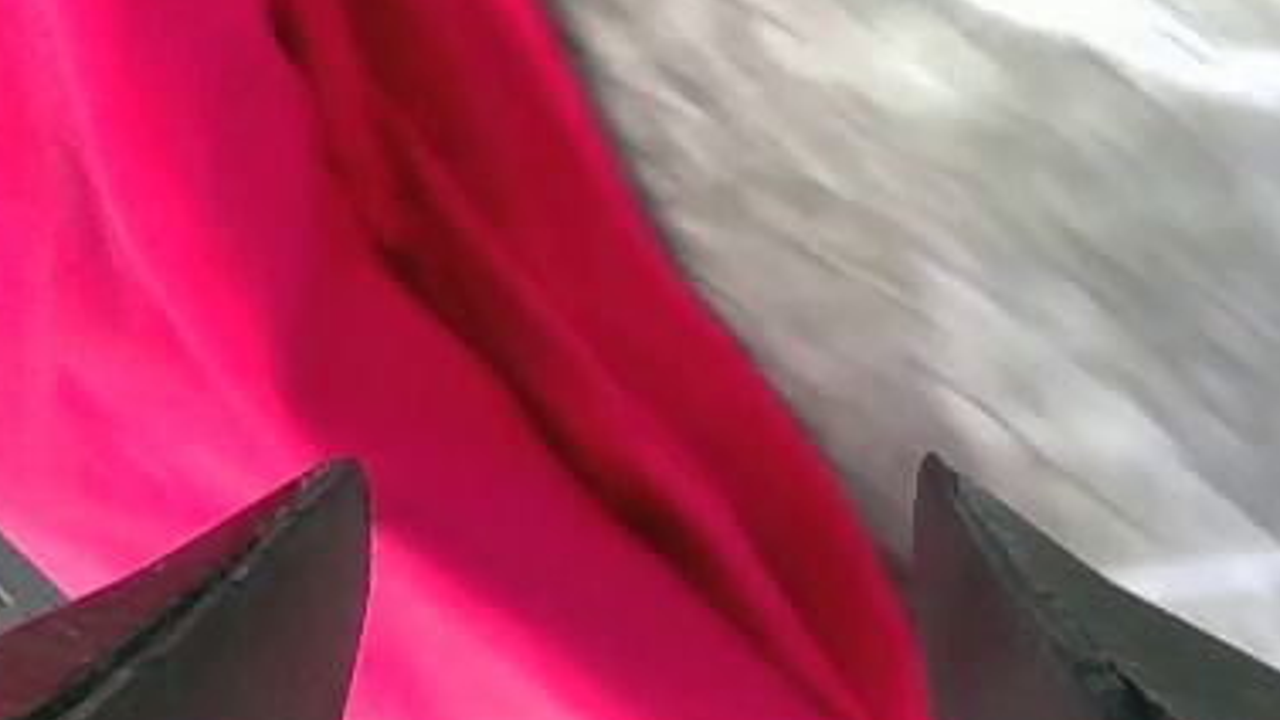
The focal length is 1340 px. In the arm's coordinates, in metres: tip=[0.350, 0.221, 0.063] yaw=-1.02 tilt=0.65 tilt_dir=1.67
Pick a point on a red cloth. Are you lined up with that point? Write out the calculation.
Red cloth: at (147, 83)
Going straight down, the gripper lands at: (848, 296)
Offset right in the image ≈ -0.074 m
Offset up in the image ≈ 0.031 m
Image right, in the arm's axes = (cos(yaw), sin(yaw)) = (cos(-1.02), sin(-1.02)) = (0.523, -0.852)
Image up, in the arm's axes = (-sin(yaw), cos(yaw)) = (0.852, 0.523)
Move = offset right × image right + offset up × image up = -0.074 × (0.523, -0.852) + 0.031 × (0.852, 0.523) = (-0.012, 0.079) m
Target = tip + move = (0.350, 0.221) + (-0.012, 0.079) = (0.338, 0.300) m
Length of the move = √((-0.012)² + 0.079²) = 0.080 m
Lined up (within 0.02 m)? 0.080 ≥ 0.02, so no
